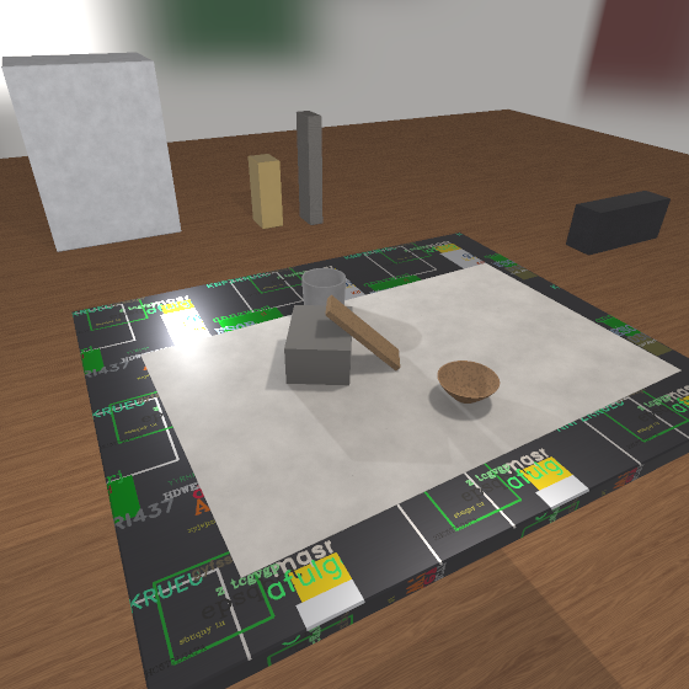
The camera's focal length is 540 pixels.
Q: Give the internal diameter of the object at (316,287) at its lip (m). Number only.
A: 0.068
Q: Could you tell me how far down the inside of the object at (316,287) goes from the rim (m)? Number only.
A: 0.058
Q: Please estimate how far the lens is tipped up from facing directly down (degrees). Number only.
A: 57
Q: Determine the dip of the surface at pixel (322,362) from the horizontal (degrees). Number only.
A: 90
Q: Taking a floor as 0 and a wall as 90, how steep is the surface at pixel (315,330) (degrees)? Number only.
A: 0
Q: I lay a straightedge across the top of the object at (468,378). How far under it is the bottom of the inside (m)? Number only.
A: 0.027
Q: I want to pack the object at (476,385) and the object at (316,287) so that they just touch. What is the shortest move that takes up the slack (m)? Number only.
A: 0.233
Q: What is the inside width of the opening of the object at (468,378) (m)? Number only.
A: 0.079
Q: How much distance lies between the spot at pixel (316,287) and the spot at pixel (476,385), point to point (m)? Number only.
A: 0.301
